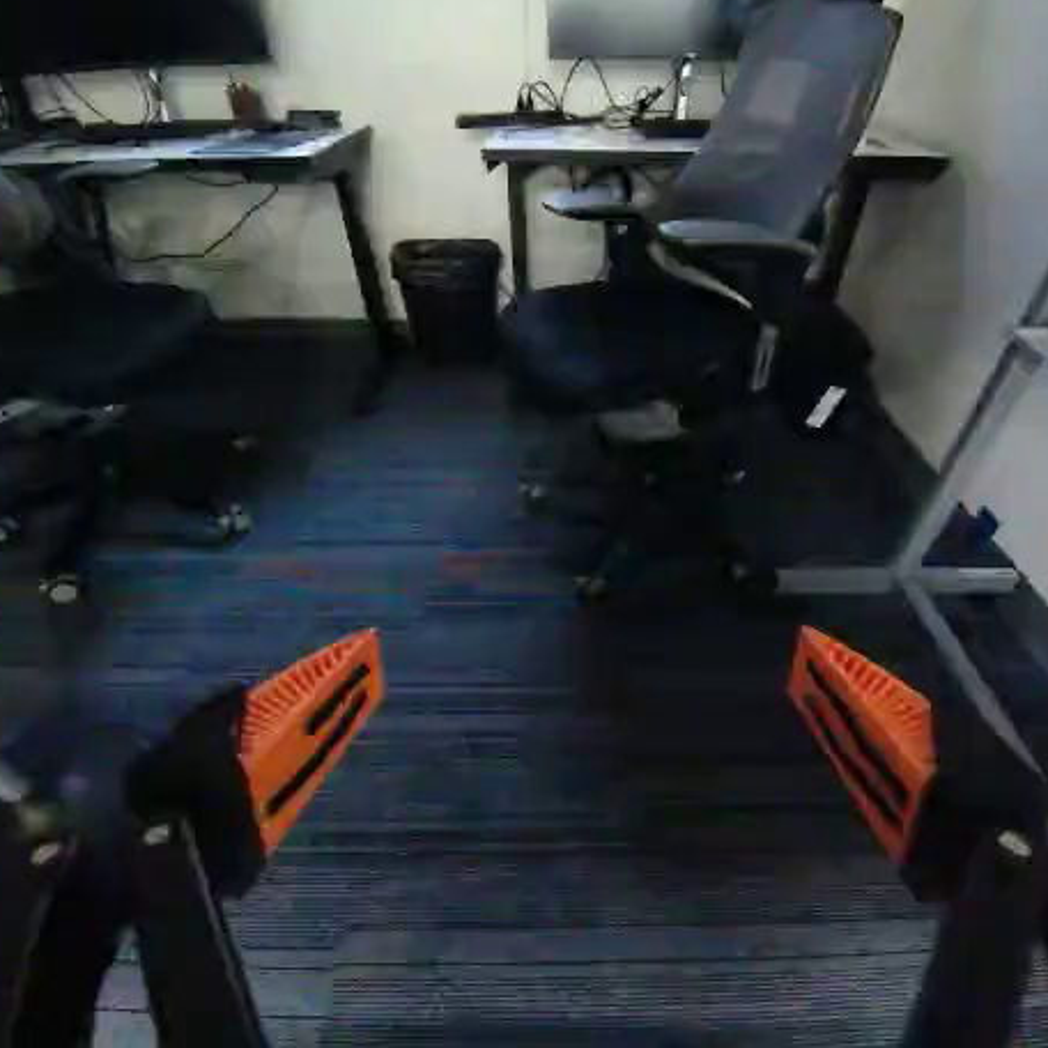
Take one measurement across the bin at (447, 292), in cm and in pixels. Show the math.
True size ≈ 42.5 cm
Opposite edges: (447, 240), (447, 361)
Size in the image = 361 - 240 = 121 px
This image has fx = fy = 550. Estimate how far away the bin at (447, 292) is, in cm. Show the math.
Distance = focal length * true size / size in the image = 550 * 42.5 / 121 = 193.2 cm
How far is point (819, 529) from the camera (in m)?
1.464
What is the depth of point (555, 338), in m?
1.075
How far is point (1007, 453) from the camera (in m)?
1.244
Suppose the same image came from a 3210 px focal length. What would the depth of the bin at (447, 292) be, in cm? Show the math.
Distance = focal length * true size / size in the image = 3210 * 42.5 / 121 = 1127.5 cm
